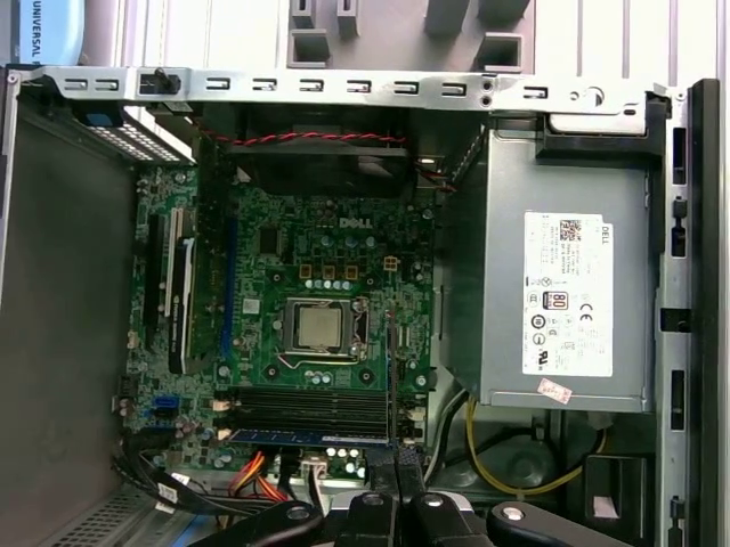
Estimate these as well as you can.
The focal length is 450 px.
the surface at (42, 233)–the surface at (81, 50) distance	18.4cm.
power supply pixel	(570, 296)
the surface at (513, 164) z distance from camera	22.0cm.
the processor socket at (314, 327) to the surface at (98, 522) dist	19.8cm.
